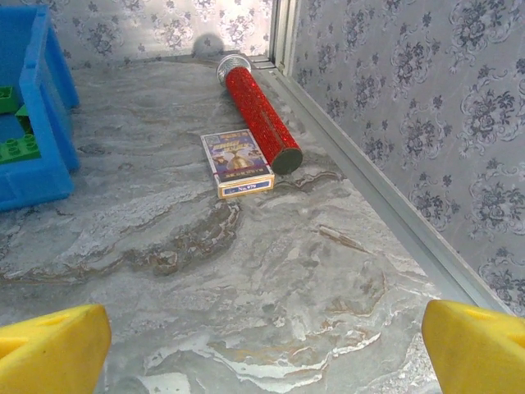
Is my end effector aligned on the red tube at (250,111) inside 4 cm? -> yep
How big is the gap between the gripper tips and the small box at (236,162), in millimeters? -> Looks like 261 mm.
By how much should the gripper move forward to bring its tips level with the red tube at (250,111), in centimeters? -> Close to 32.8 cm.
